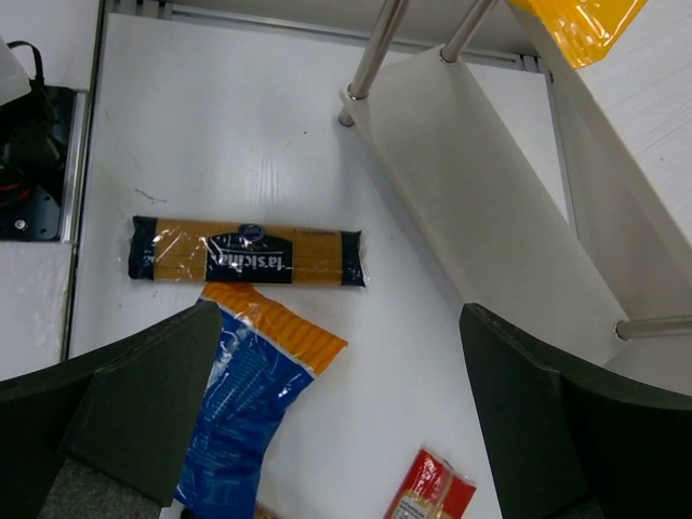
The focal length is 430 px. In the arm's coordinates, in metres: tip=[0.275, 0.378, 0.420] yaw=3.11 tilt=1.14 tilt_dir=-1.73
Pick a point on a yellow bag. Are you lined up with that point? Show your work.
Yellow bag: pixel (585, 27)
Where the gripper would land, going straight down: (268, 347)
Gap right in the picture ≈ 0.182 m
Gap up in the picture ≈ 0.206 m
Picture right, in the arm's axes = (cos(yaw), sin(yaw)) = (cos(3.11), sin(3.11)) = (-1.000, 0.032)
Picture up, in the arm's axes = (-sin(yaw), cos(yaw)) = (-0.032, -1.000)
Move = gap right × picture right + gap up × picture up = 0.182 × (-1.000, 0.032) + 0.206 × (-0.032, -1.000) = (-0.189, -0.200) m
Goal = tip + move = (0.275, 0.378) + (-0.189, -0.200) = (0.086, 0.178) m
Distance to move = √((-0.189)² + (-0.200)²) = 0.275 m
Lined up (within 0.02 m)? 0.275 ≥ 0.02, so no
